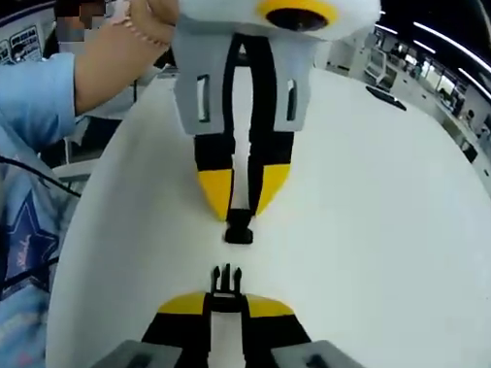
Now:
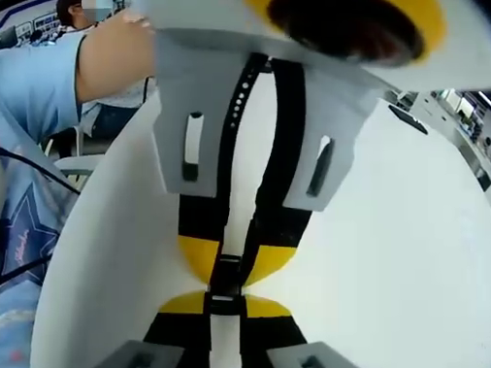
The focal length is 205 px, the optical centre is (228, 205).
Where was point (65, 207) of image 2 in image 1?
[64, 212]
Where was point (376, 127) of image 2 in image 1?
[356, 107]
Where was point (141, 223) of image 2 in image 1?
[142, 210]
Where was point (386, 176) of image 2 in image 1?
[369, 149]
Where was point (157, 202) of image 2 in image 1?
[156, 189]
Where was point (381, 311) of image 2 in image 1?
[382, 269]
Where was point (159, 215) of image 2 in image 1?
[159, 200]
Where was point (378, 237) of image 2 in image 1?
[368, 202]
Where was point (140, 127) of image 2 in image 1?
[131, 126]
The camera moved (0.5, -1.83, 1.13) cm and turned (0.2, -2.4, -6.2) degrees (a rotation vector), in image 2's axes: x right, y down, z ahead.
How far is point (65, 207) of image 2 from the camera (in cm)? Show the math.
Same point in image 1: (64, 212)
Lens distortion: too large to triangulate
Depth by eye ≈ 22.2 cm
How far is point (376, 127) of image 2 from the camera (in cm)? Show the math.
Same point in image 1: (356, 107)
Lens distortion: too large to triangulate
Depth by eye ≈ 30.2 cm
